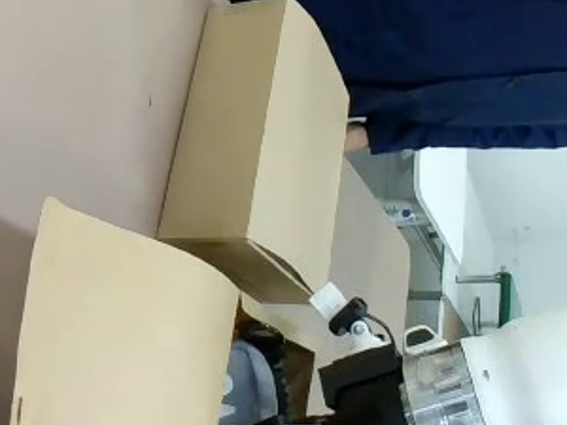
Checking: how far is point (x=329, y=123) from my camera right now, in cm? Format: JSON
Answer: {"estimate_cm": 68.6}
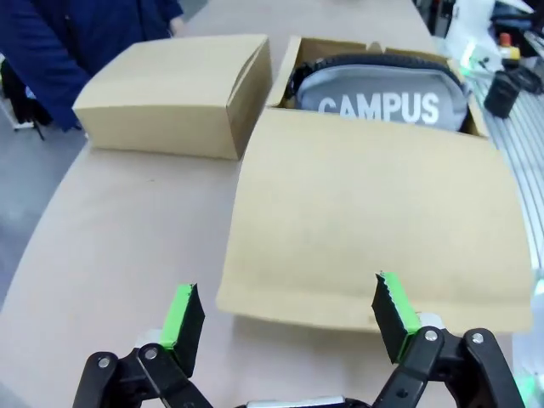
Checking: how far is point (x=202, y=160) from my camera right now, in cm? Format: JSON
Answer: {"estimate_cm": 38.2}
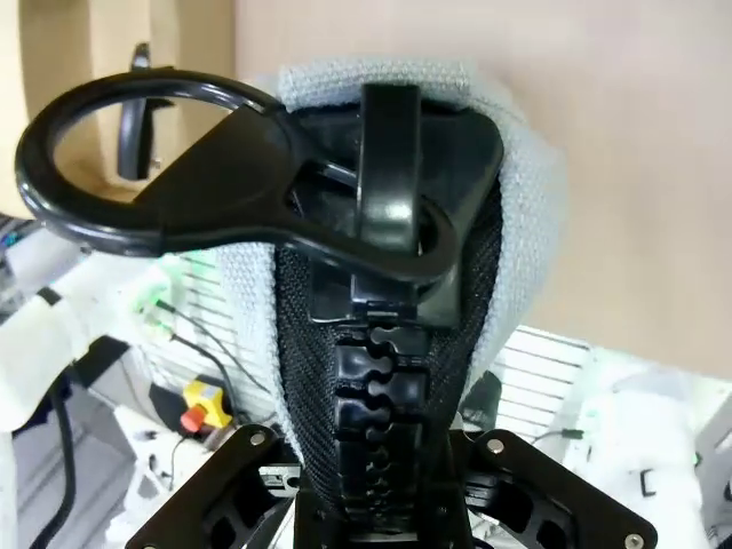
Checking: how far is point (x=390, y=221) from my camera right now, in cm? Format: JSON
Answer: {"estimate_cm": 6.6}
